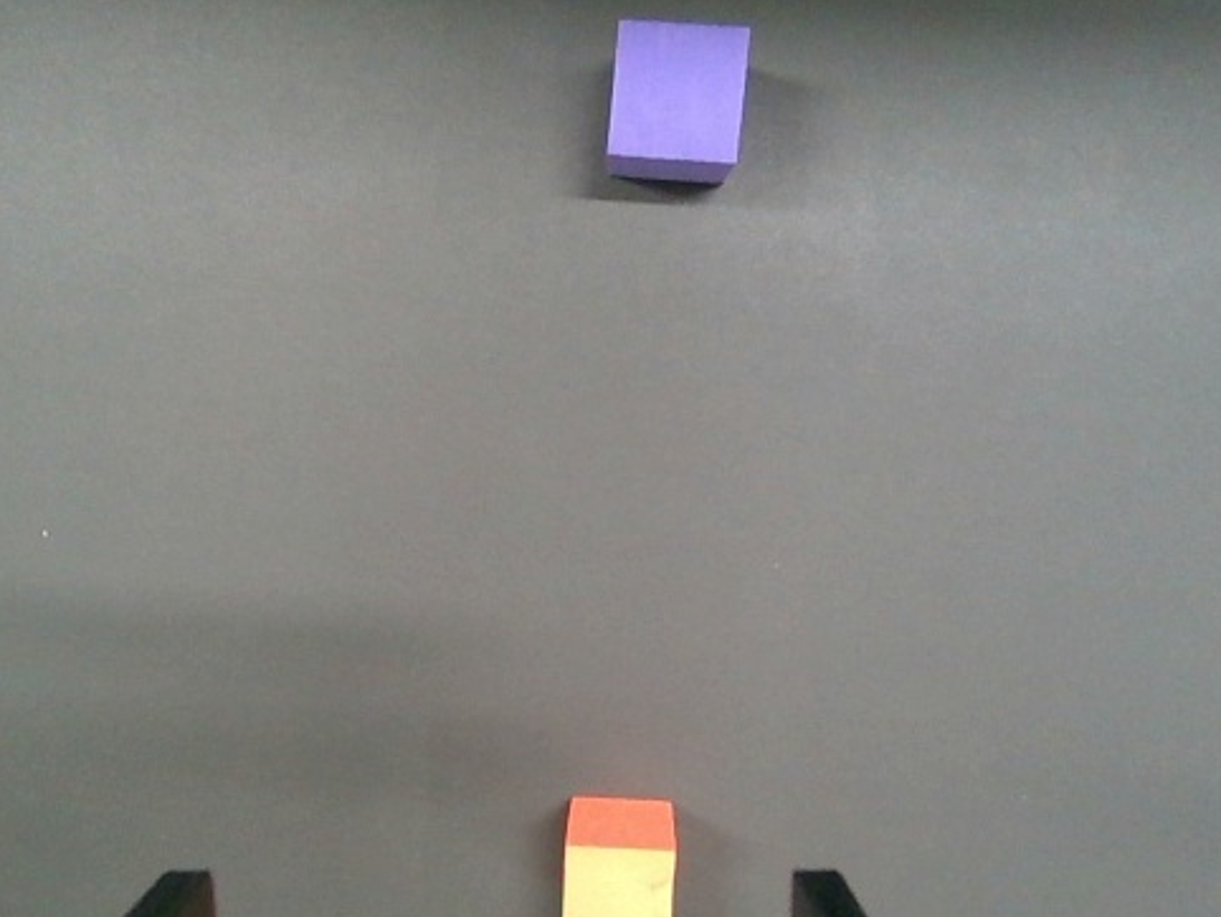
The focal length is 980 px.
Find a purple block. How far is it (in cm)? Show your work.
Position in the image: (680, 72)
Edge pixels: (614, 95), (740, 107)
Size in the image = sqrt((740 - 614)^2 + (107 - 95)^2) = 127 px
True size ≈ 5.8 cm
Depth = focal length * true size / size in the image = 980 * 5.8 / 127 = 44.8 cm
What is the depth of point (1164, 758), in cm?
55.6
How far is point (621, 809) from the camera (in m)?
0.572
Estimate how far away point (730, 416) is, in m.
0.534
